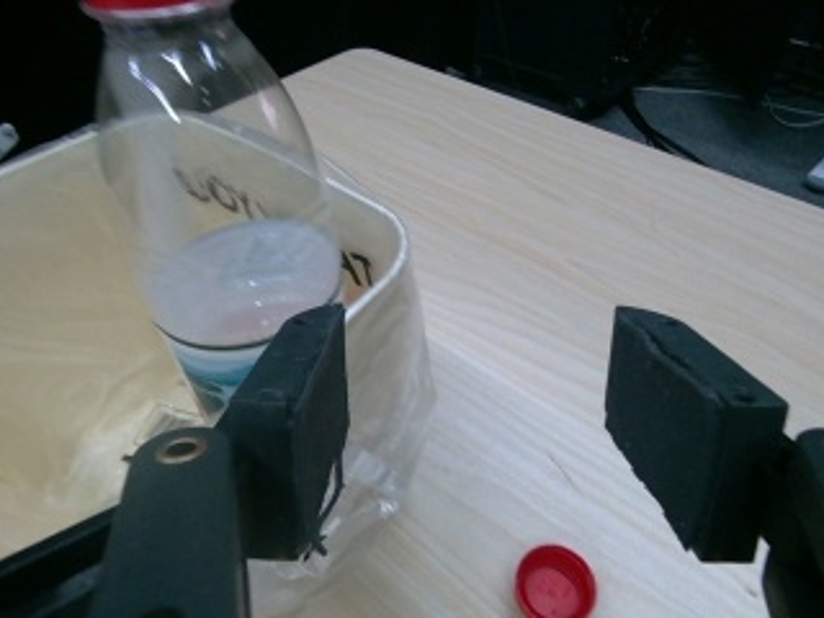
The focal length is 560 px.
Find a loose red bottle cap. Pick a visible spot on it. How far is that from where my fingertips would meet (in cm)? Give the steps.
Where the fingertips would meet: pixel (473, 341), depth ≈ 11.2 cm
Loose red bottle cap: pixel (554, 583), depth ≈ 23.7 cm
Forward = object depth - fingertip depth = 23.7 - 11.2 = 12.5 cm
Right of the fingertips ≈ 4.5 cm
Down from the fingertips ≈ 11.0 cm
Straight-line distance = √(forward² + right² + down²) = √(12.5² + 4.5² + 11.0²) = 17.2 cm
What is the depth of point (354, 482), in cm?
17.8
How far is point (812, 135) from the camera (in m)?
1.65
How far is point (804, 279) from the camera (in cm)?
36.2
